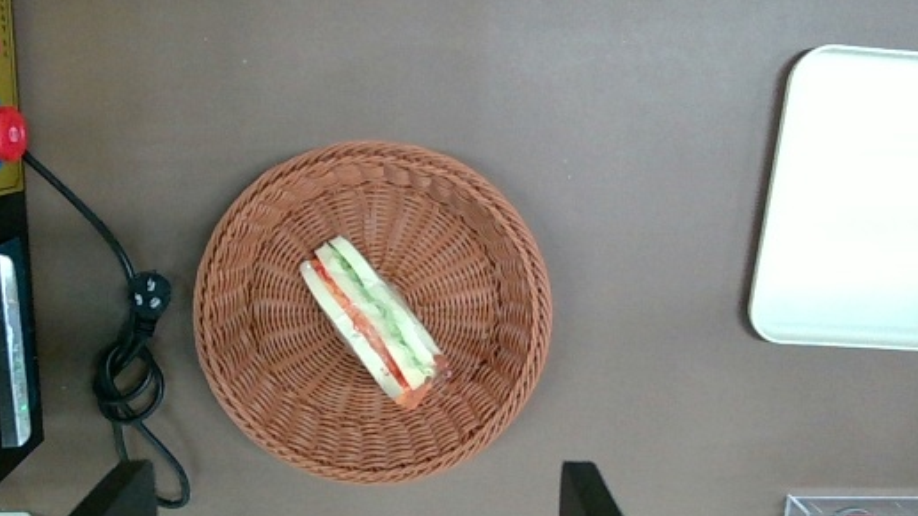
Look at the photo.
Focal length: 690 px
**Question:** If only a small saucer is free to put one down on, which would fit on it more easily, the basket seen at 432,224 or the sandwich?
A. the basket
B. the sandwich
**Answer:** B. the sandwich

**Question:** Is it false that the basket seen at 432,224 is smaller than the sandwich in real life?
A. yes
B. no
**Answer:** A. yes

